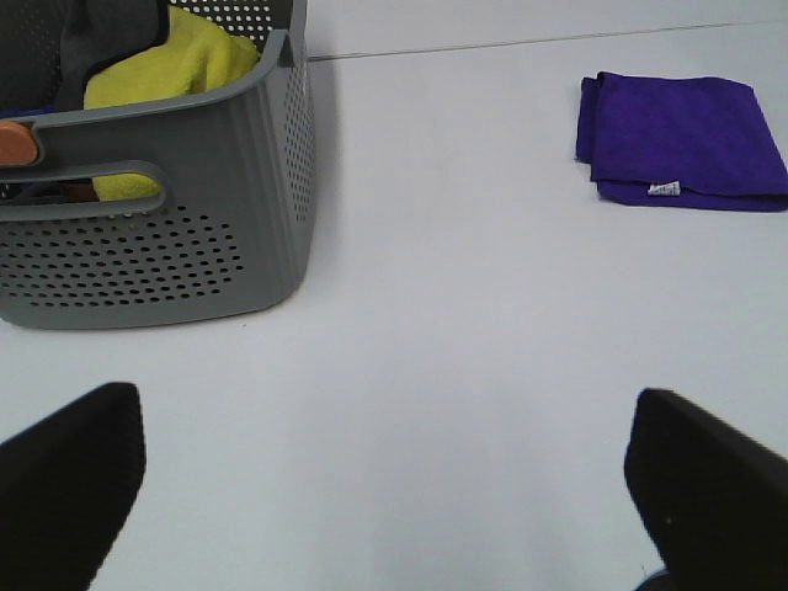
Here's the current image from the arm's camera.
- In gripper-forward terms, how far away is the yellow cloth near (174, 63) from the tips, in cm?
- 39 centimeters in the pointing direction.
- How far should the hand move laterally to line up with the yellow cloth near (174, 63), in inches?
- From here, 6 inches left.
